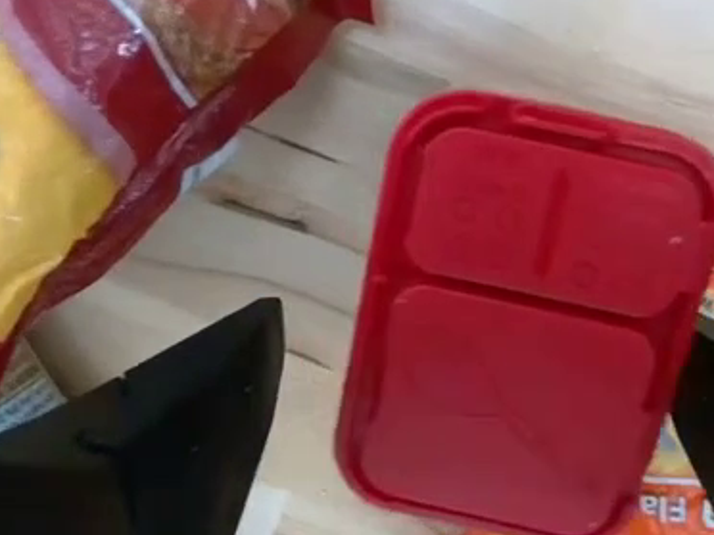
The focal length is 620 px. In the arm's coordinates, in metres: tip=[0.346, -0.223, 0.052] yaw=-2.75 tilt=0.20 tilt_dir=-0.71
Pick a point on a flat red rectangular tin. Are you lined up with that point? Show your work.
Flat red rectangular tin: pixel (530, 317)
Where the gripper would land: (474, 328)
Gap right in the image ≈ 0.008 m
Gap up in the image ≈ 0.009 m
Image right, in the arm's axes = (cos(yaw), sin(yaw)) = (cos(-2.75), sin(-2.75)) = (-0.924, -0.382)
Image up, in the arm's axes = (-sin(yaw), cos(yaw)) = (0.382, -0.924)
Move = gap right · image right + gap up · image up = 0.008 · (-0.924, -0.382) + 0.009 · (0.382, -0.924) = (-0.004, -0.011) m
Target = tip + move = (0.346, -0.223) + (-0.004, -0.011) = (0.342, -0.234) m
Length of the move = √((-0.004)² + (-0.011)²) = 0.012 m
Lined up (within 0.02 m)? 0.012 < 0.02, so yes
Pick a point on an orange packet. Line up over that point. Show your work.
Orange packet: pixel (682, 530)
Where the gripper would land: (474, 328)
Gap right in the image ≈ 0.053 m
Gap up in the image ≈ -0.064 m
Image right, in the arm's axes = (cos(yaw), sin(yaw)) = (cos(-2.75), sin(-2.75)) = (-0.924, -0.382)
Image up, in the arm's axes = (-sin(yaw), cos(yaw)) = (0.382, -0.924)
Move = gap right · image right + gap up · image up = 0.053 · (-0.924, -0.382) + (-0.064) · (0.382, -0.924) = (-0.073, 0.039) m
Target = tip + move = (0.346, -0.223) + (-0.073, 0.039) = (0.273, -0.184) m
Length of the move = √((-0.073)² + 0.039²) = 0.083 m
Lined up before the move (within 0.02 m)? 0.083 ≥ 0.02, so no
